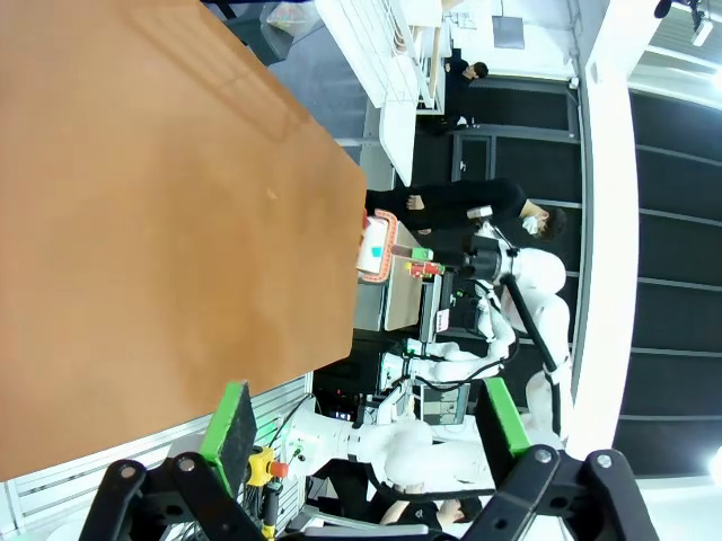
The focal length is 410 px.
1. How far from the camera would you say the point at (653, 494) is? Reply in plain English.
The camera is 2.80 metres from the point at (653, 494).
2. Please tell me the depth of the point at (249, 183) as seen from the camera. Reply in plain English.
Looks like 0.65 metres.
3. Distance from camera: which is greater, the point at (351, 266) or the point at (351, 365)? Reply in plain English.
I think the point at (351, 365).
